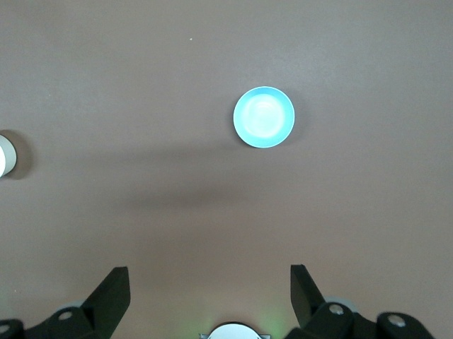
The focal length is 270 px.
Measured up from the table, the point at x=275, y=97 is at 1.7 centimeters.
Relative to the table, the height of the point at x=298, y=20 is 0.0 centimeters.
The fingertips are 44.5 centimeters off the table.
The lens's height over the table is 59.0 centimeters.
